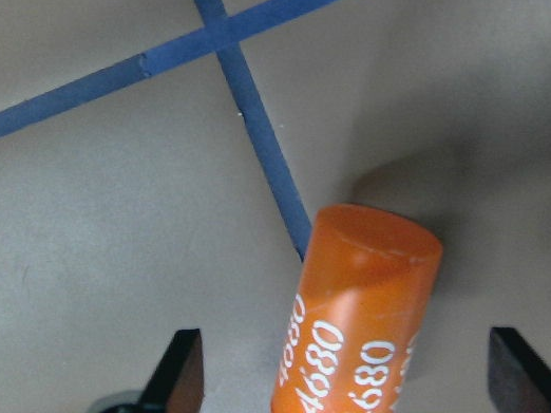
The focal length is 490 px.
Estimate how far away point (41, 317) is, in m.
0.225
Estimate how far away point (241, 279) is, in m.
0.210
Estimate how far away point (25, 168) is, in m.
0.210
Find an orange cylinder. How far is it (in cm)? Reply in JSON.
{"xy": [373, 262], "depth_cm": 15.7}
